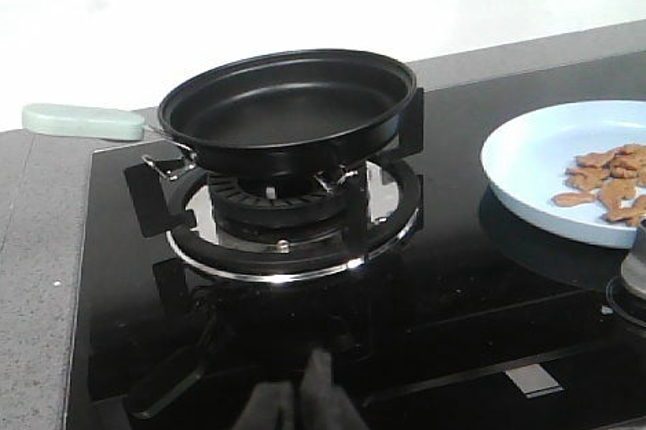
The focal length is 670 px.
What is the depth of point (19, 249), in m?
0.487
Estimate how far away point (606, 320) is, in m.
0.354
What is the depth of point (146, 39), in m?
0.659
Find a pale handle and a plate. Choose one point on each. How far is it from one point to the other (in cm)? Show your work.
Pale handle: at (80, 120), depth ≈ 36.0 cm
Plate: at (538, 154), depth ≈ 49.4 cm
Difference across the image ≈ 28.9 cm
Depth difference = 49.4 - 36.0 = 13.4 cm
Straight-line distance = √(difference across the image² + depth difference²) = √(28.9² + 13.4²) = 31.9 cm
